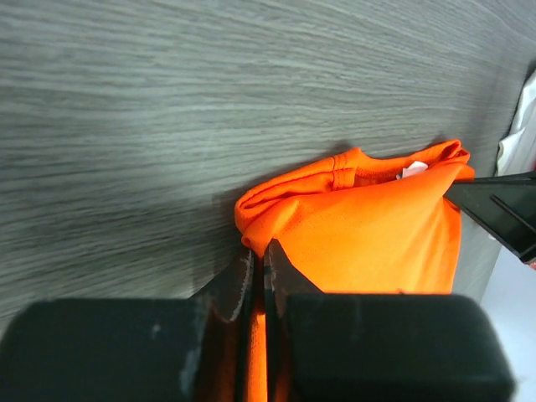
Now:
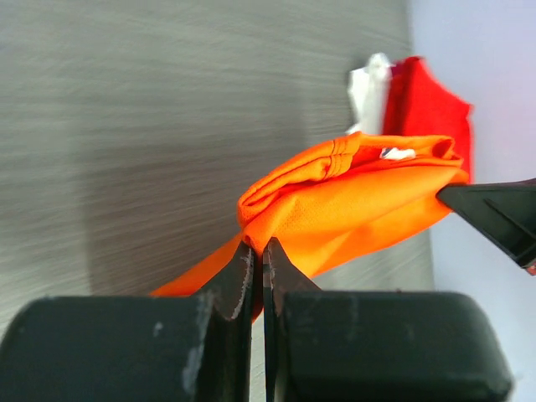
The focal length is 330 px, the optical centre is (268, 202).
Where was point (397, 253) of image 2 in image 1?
[475, 271]
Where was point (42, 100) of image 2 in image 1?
[256, 95]
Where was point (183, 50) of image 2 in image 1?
[420, 17]
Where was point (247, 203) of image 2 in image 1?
moved
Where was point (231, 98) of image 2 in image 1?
[436, 96]
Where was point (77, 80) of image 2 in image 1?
[303, 61]
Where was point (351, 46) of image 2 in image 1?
out of view
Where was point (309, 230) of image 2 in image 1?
moved
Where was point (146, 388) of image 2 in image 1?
on the gripper
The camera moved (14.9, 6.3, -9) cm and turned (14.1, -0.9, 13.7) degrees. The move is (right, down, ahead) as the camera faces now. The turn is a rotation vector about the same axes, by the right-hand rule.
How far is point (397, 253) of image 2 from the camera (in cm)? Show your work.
Same point in image 1: (475, 271)
Lens distortion: small
Without the rotation = (475, 271) rotated by (-14.1, 0.9, -13.7) degrees = (518, 304)
Parallax in x = 518 - 397 = 121 px
Pixels from centre = 518 - 268 = 250 px
Depth = (focal length * move right - pixels from centre * move ahead) / parallax = (330 * 14.9 - 250 * (-9)) / 121 = (4917 - (-2250)) / 121 = 7167 / 121 = 59.2 cm
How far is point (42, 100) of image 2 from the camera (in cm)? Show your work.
Same point in image 1: (256, 95)
Lens distortion: small
Without the rotation = (256, 95) rotated by (-14.1, 0.9, -13.7) degrees = (247, 184)
Parallax in x = 247 - 42 = 205 px
Pixels from centre = 247 - 268 = -21 px
Depth = (focal length * move right - pixels from centre * move ahead) / parallax = (330 * 14.9 - (-21) * (-9)) / 205 = (4917 - 189) / 205 = 4728 / 205 = 23.1 cm
